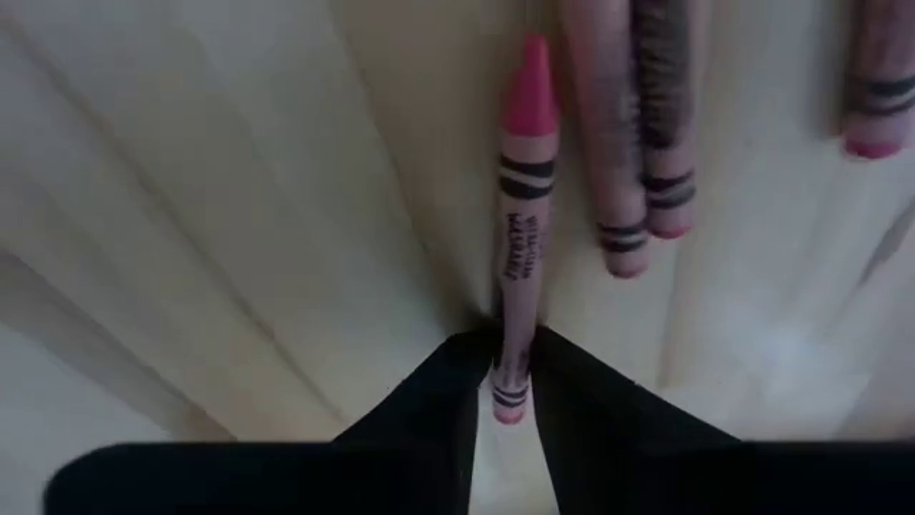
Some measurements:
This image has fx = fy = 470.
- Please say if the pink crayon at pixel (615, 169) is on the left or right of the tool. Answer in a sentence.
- Relative to my fingers, the pink crayon at pixel (615, 169) is on my right.
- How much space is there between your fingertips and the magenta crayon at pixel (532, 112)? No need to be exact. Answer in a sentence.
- Measured from the fingertips, the magenta crayon at pixel (532, 112) is 2 inches away.
